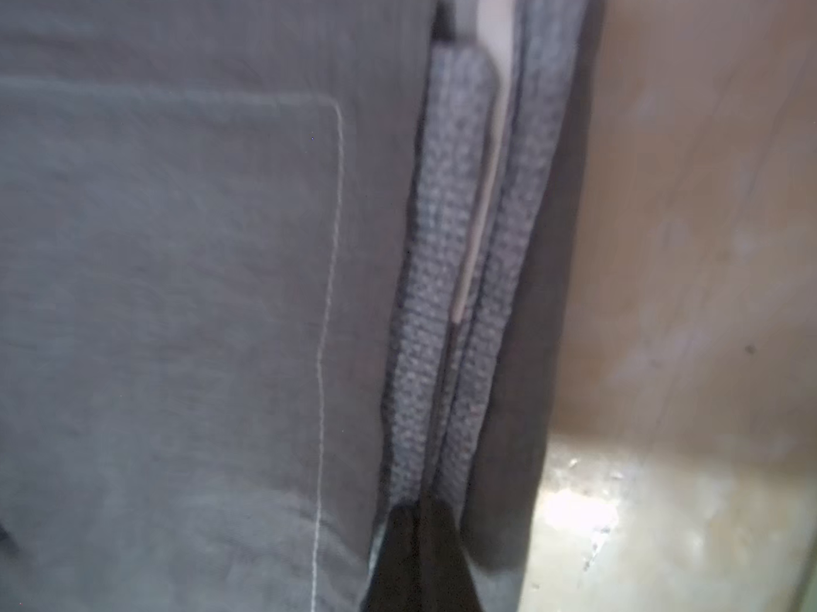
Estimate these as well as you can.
* **depth reading for the grey pillowcase at [132, 154]:** 8 cm
* **the grey pillowcase at [132, 154] left or right of hand:** Left
* **wrist-cam vertical offset from the gripper axis to the grey pillowcase at [132, 154]:** 8 cm up
